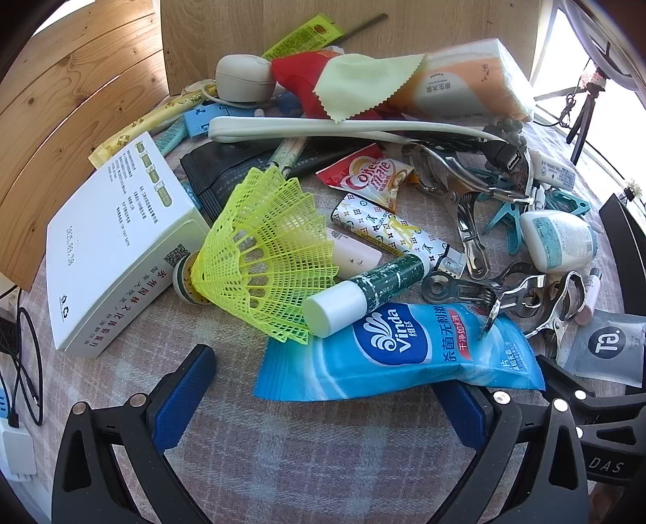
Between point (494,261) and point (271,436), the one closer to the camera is point (271,436).
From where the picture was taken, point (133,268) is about 11.4 cm away.
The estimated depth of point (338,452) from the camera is 9.5 cm.
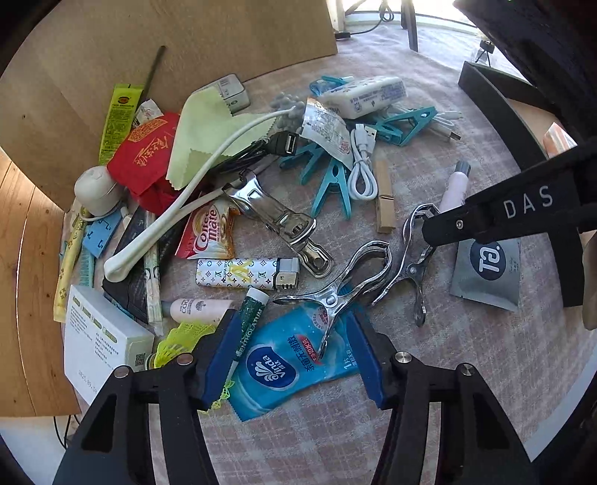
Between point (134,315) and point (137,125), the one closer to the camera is point (134,315).
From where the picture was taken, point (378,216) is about 15.9 cm away.
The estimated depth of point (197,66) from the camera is 20.5 cm.
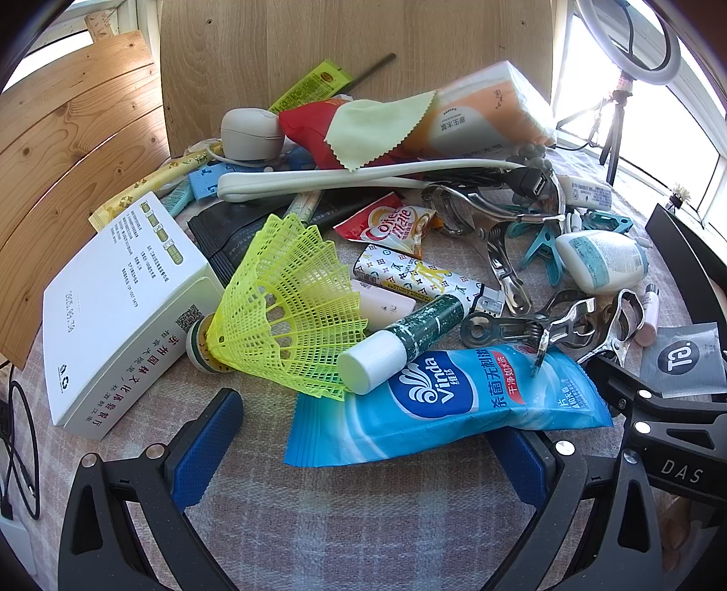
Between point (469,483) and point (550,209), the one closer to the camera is point (469,483).
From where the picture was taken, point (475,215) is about 16.1 cm away.
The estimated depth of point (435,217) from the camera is 18.7 cm.
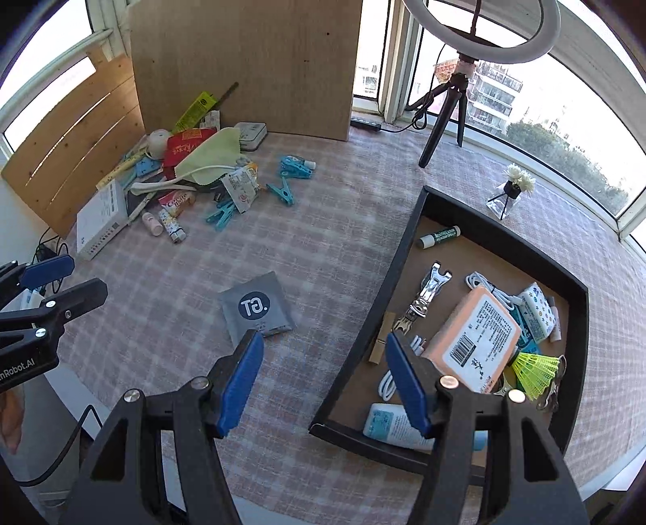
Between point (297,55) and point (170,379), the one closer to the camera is point (170,379).
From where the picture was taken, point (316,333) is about 26.8 cm away.
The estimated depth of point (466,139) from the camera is 44.4 cm.
